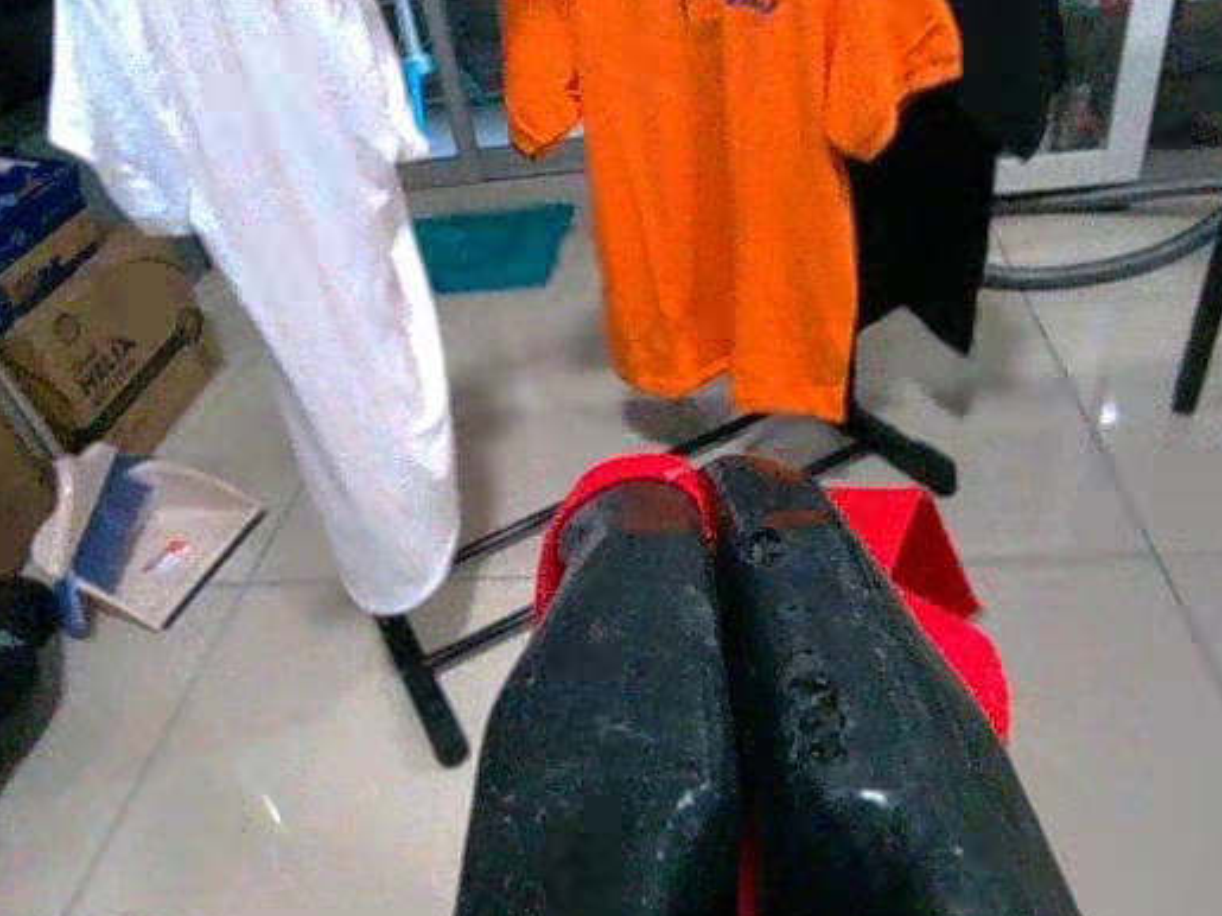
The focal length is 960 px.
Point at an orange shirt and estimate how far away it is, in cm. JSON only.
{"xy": [727, 107], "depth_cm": 90.7}
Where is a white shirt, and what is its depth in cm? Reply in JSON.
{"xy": [278, 181], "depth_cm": 76.1}
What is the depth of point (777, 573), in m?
0.073
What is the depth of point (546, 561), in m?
0.102
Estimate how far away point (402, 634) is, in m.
1.049
